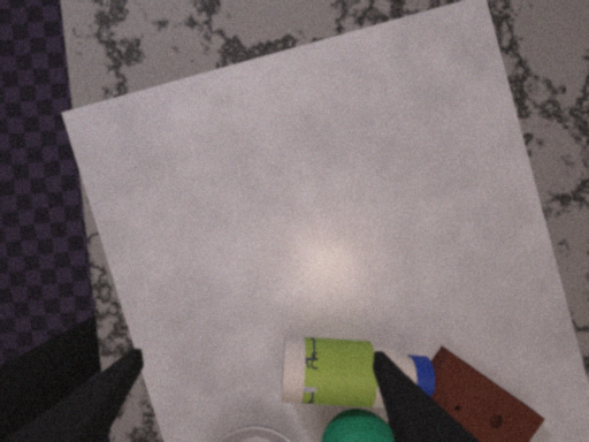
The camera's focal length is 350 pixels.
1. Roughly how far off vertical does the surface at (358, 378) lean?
around 75°
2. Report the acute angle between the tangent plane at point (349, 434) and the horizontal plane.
around 63°
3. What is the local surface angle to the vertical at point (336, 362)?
around 50°
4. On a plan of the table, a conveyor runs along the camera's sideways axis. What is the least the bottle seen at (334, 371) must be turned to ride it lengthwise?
around 4°
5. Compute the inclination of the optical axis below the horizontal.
around 88°
